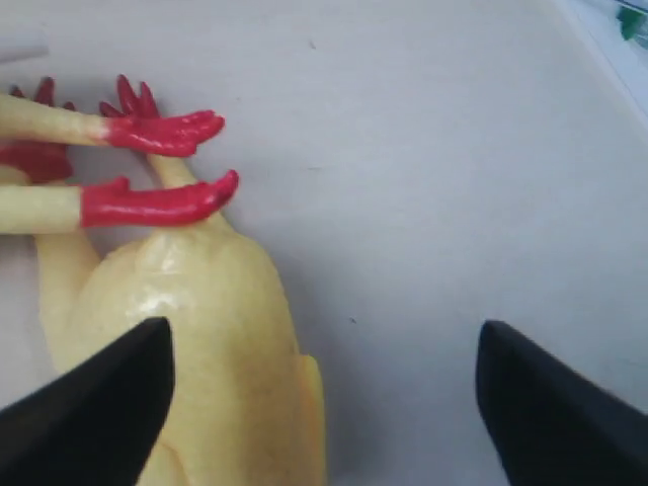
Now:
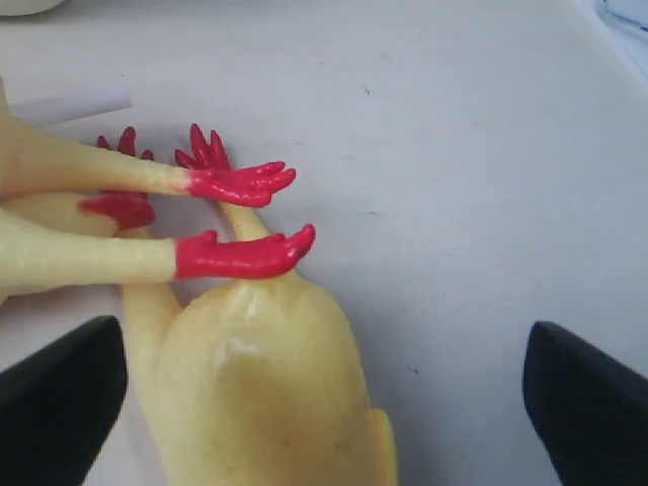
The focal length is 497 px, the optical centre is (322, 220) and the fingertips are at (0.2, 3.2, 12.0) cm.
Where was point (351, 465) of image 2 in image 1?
[275, 409]
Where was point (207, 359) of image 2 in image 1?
[119, 310]
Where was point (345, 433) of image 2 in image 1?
[268, 379]
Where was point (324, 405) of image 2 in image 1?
[245, 351]
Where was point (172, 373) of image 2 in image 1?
[84, 327]
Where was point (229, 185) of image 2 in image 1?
[151, 134]
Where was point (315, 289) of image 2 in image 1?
[242, 239]
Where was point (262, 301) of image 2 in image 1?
[181, 249]
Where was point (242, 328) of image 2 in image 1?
[157, 277]
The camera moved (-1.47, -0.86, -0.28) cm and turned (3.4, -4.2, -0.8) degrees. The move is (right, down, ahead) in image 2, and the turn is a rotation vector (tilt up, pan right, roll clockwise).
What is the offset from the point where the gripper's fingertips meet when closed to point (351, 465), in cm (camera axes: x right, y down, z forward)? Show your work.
In image 1: (275, 409)
Lens distortion: small
With the camera's turn undone = (275, 409) rotated by (-3.4, 4.2, 0.8) degrees = (308, 442)
Disparity in x = 308 − 351 = -43 px
Pixels from centre = 308 − 322 = -14 px
Depth = (focal length × move right − pixels from centre × move ahead) / disparity = (497 × (-1.47) − (-14) × (-0.28)) / (-43) = (-730.59 − 3.92) / (-43) = -734.51 / (-43) = 17.1 cm
Right of the camera = (x − centre x) × depth / focal length = (351 − 322) × 17.1 / 497 = 1.0 cm
Down from the camera = (y − centre y) × depth / focal length = (465 − 220) × 17.1 / 497 = 8.4 cm
From the fingertips = (right, down, depth) − fingertips = (1.0, 8.4, 17.1) − (0.2, 3.2, 12.0) = (0.8, 5.2, 5.1) cm
Between the fingers? no
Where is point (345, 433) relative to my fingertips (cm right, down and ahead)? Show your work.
In image 1: (268, 379)
Lens distortion: small
With the camera's turn undone = (268, 379) rotated by (-3.4, 4.2, 0.8) degrees = (301, 411)
Disparity in x = 301 − 345 = -44 px
Pixels from centre = 301 − 322 = -21 px
Depth = (focal length × move right − pixels from centre × move ahead) / disparity = (497 × (-1.47) − (-21) × (-0.28)) / (-44) = (-730.59 − 5.88) / (-44) = -736.47 / (-44) = 16.7 cm
Right of the camera = (x − centre x) × depth / focal length = (345 − 322) × 16.7 / 497 = 0.8 cm
Down from the camera = (y − centre y) × depth / focal length = (433 − 220) × 16.7 / 497 = 7.2 cm
From the fingertips = (right, down, depth) − fingertips = (0.8, 7.2, 16.7) − (0.2, 3.2, 12.0) = (0.6, 4.0, 4.7) cm
Between the fingers? no
